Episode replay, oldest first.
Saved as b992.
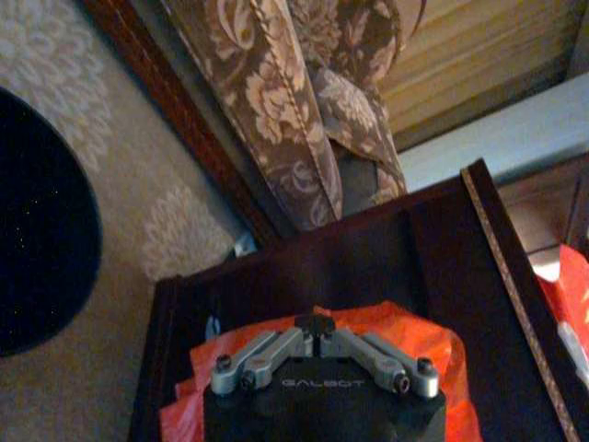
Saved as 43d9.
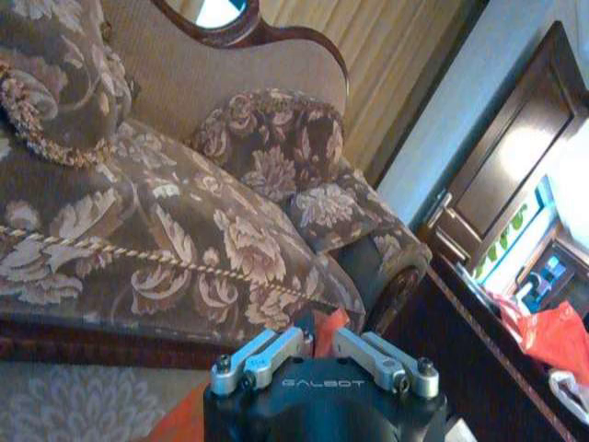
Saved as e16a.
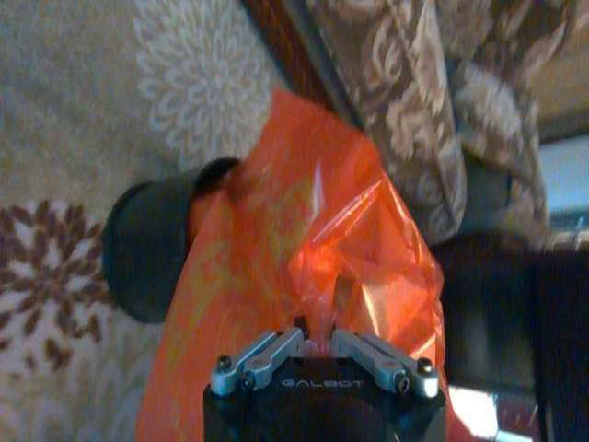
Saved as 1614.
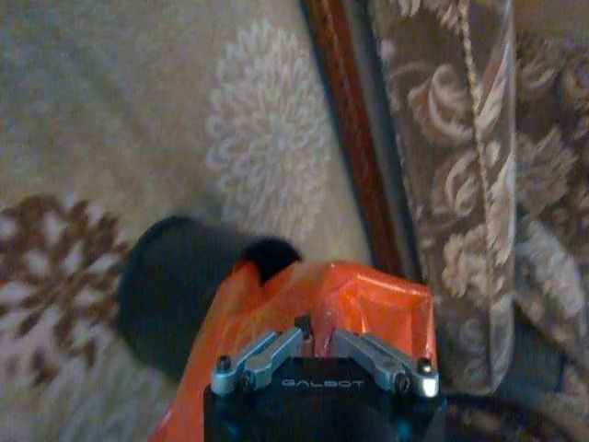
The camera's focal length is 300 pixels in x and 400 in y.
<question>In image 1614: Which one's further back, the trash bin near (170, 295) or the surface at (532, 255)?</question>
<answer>The surface at (532, 255), I'd say.</answer>
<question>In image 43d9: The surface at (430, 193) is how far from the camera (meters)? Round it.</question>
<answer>Somewhere near 2.4 m.</answer>
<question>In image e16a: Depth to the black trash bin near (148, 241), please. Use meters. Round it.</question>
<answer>Somewhere near 0.5 m.</answer>
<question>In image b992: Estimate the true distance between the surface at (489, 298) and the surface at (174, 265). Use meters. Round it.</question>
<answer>They're about 0.8 m apart.</answer>
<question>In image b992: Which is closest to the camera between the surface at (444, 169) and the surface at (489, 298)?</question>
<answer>The surface at (489, 298) is nearer.</answer>
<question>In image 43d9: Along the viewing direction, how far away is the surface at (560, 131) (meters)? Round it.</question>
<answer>Around 2.5 m.</answer>
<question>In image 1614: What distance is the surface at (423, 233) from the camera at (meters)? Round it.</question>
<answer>0.8 m from the camera.</answer>
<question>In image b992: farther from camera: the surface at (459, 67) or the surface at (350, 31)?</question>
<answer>The more distant is the surface at (459, 67).</answer>
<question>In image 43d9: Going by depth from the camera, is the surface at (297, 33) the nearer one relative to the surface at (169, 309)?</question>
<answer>no</answer>
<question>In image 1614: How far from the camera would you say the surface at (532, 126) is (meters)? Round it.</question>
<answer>Somewhere near 1.1 m.</answer>
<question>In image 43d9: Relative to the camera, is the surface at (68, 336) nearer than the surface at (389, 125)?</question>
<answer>yes</answer>
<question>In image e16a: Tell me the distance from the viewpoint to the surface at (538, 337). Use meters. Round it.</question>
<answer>I'd say 0.6 m.</answer>
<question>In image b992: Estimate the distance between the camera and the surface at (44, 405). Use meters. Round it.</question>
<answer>I'd estimate 0.5 m.</answer>
